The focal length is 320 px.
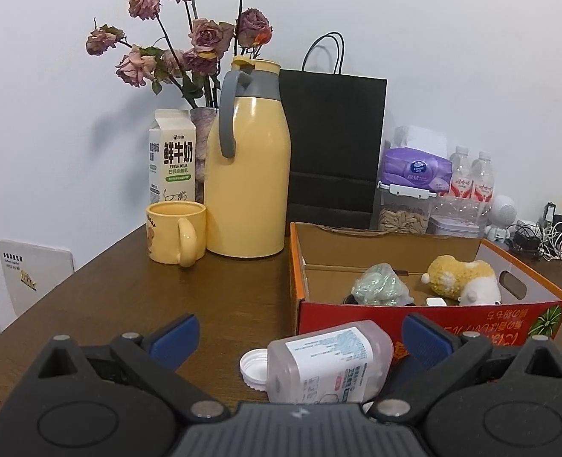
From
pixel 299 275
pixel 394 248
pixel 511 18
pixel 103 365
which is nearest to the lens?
pixel 103 365

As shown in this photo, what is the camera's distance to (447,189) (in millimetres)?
549

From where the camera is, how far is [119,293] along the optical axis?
36.5 cm

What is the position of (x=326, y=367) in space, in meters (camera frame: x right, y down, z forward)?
(0.028, 0.089, 0.189)

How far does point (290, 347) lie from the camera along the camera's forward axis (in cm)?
20.0

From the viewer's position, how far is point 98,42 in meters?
0.472

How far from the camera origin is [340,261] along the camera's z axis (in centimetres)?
47.9

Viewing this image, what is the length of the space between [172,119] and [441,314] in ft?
1.758

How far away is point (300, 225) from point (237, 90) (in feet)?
0.747

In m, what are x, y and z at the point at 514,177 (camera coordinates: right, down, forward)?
(0.616, -0.141, 0.672)

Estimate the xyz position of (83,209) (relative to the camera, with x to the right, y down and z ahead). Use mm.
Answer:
(-567, -57, 786)

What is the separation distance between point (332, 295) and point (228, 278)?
0.473 ft

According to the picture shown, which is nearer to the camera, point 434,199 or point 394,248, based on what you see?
point 394,248

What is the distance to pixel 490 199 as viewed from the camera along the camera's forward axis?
0.642m

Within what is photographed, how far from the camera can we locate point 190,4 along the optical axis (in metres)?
0.615

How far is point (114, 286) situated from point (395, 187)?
1.649 feet

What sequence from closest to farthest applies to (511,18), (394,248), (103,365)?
(103,365)
(394,248)
(511,18)

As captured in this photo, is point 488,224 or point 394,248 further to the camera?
point 488,224

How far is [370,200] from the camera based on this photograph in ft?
1.986

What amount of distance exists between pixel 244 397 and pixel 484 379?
0.659 feet

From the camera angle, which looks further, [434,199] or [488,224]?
[488,224]

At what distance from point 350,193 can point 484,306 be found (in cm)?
39.1

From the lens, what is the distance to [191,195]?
1.951 ft
